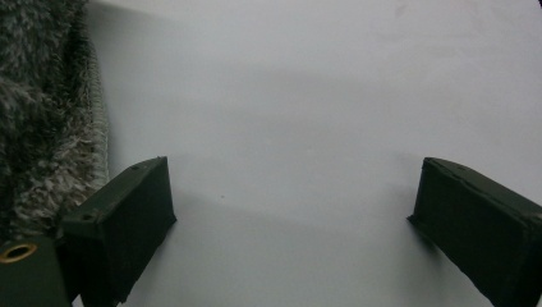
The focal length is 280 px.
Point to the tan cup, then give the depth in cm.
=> No tan cup in view
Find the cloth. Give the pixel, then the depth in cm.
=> (38,96), 10.0 cm
